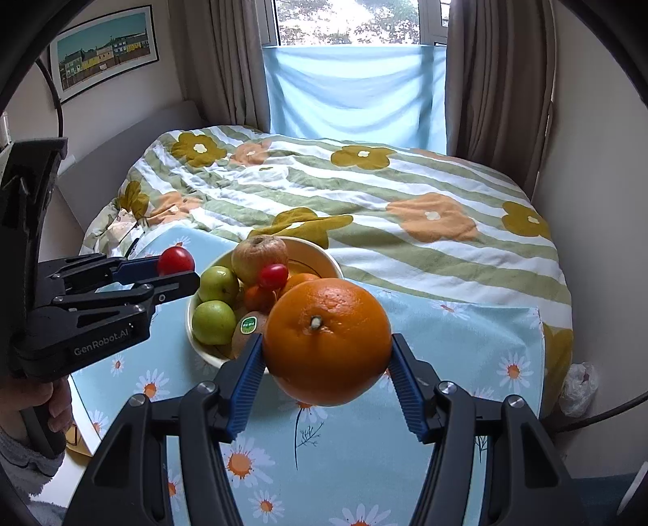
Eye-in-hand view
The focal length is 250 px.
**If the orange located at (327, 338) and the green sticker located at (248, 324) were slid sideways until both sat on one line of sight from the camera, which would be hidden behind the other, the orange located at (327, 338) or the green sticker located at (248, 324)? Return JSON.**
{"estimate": "the green sticker"}

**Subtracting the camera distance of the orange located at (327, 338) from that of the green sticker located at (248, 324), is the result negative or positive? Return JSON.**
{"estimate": "positive"}

